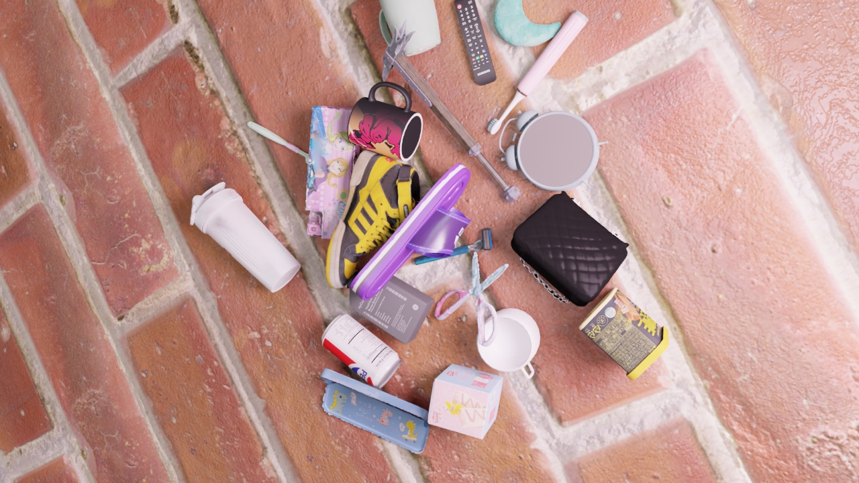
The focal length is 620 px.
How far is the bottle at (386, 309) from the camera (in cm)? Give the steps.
Edges: (350, 290), (418, 331)
True size across the line of sight ≈ 13.8 cm
Apparent size = √((418 − 350)² + (331 − 290)²) = 79 px
Distance = focal length × true size / apparent size = 620 × 13.8 / 79 = 108.3 cm
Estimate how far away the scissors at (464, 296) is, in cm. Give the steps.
Edges: (508, 264), (477, 343)
True size across the line of sight ≈ 13.5 cm
Apparent size = √((508 − 477)² + (343 − 264)²) = 85 px
Distance = focal length × true size / apparent size = 620 × 13.5 / 85 = 98.5 cm
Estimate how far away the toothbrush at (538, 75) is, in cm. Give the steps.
Edges: (582, 14), (490, 134)
True size across the line of sight ≈ 23.5 cm
Apparent size = √((582 − 490)² + (134 − 14)²) = 151 px
Distance = focal length × true size / apparent size = 620 × 23.5 / 151 = 96.5 cm
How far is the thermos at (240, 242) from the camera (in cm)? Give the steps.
Edges: (196, 195), (292, 278)
True size across the line of sight ≈ 23.1 cm
Apparent size = √((292 − 196)² + (278 − 195)²) = 127 px
Distance = focal length × true size / apparent size = 620 × 23.1 / 127 = 112.8 cm
